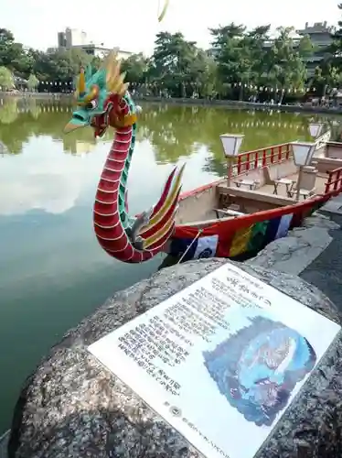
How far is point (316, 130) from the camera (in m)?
7.965
